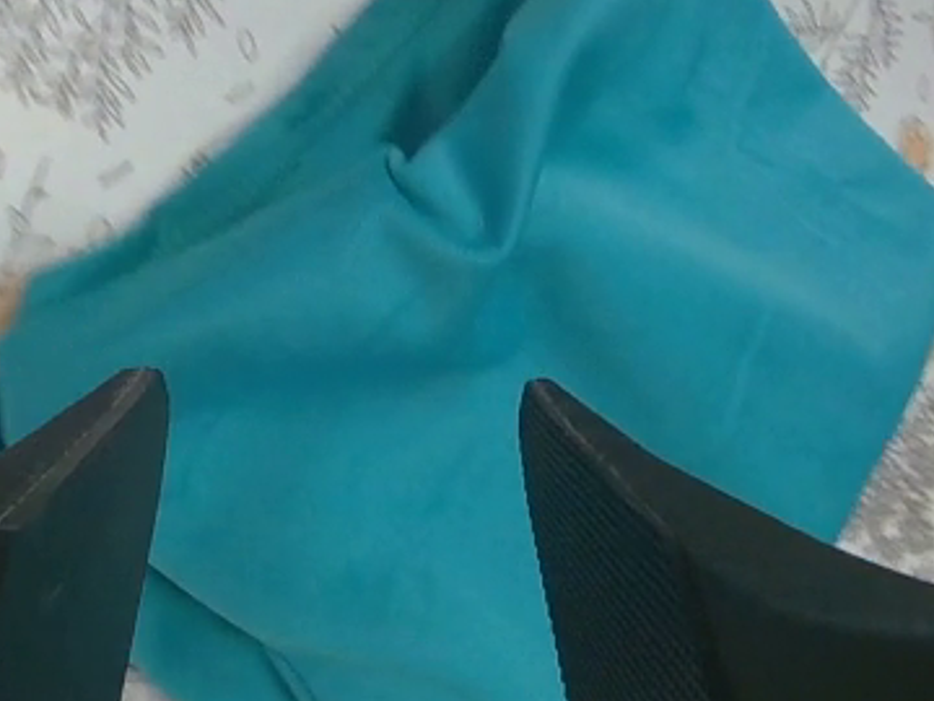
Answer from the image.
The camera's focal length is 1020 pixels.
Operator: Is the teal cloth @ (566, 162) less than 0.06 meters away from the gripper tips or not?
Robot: no
